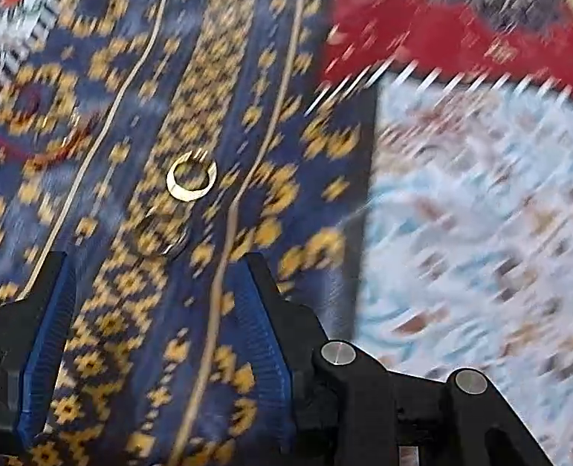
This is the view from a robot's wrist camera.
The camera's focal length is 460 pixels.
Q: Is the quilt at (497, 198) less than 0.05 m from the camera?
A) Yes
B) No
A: B
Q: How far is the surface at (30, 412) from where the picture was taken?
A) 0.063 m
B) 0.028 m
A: A
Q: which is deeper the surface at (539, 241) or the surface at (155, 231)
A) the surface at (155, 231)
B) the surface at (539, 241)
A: A
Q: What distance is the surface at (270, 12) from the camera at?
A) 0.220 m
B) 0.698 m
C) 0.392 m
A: A
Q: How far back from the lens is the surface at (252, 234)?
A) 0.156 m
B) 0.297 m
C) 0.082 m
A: A
